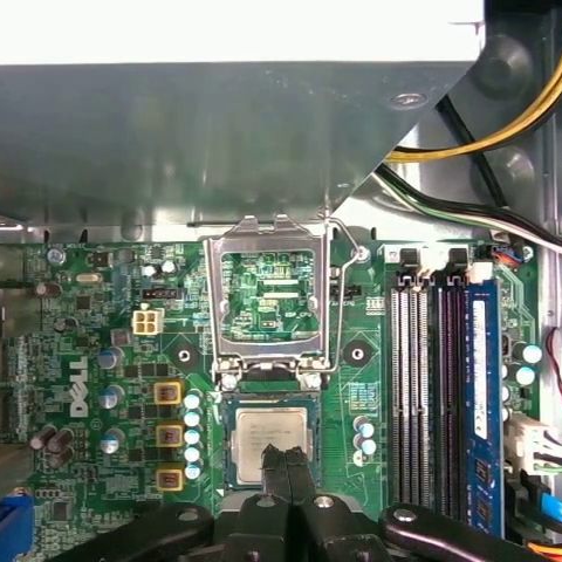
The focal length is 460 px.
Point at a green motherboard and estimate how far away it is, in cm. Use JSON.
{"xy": [110, 379], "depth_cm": 20.3}
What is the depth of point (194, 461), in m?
0.20
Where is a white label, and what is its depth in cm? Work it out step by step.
Location: (479, 307)
Edges: (479, 301), (481, 437)
Apparent size = √((481 − 479)² + (437 − 301)²) = 136 px
Physical size ≈ 5.4 cm
Distance from the camera = focal length × physical size / apparent size = 460 × 5.4 / 136 = 18.3 cm
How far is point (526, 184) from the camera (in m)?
0.22
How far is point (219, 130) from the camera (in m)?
0.09
